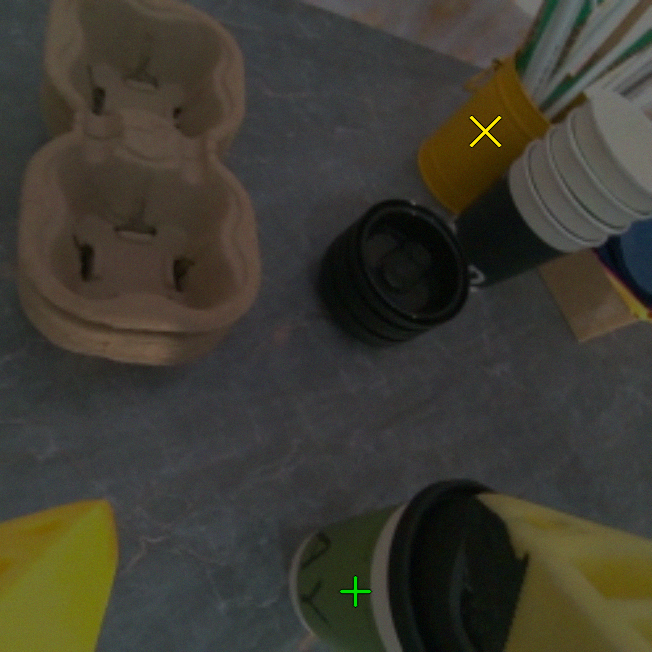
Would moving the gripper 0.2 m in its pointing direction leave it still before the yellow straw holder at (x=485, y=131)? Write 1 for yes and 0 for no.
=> 1
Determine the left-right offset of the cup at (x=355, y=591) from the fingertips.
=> 0.029 m to the right
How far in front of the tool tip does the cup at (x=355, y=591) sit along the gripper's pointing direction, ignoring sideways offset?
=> 0.089 m
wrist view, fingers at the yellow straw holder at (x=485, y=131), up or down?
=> Up
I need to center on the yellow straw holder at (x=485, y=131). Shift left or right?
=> Right
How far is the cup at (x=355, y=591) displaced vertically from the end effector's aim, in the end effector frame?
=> 0.131 m down
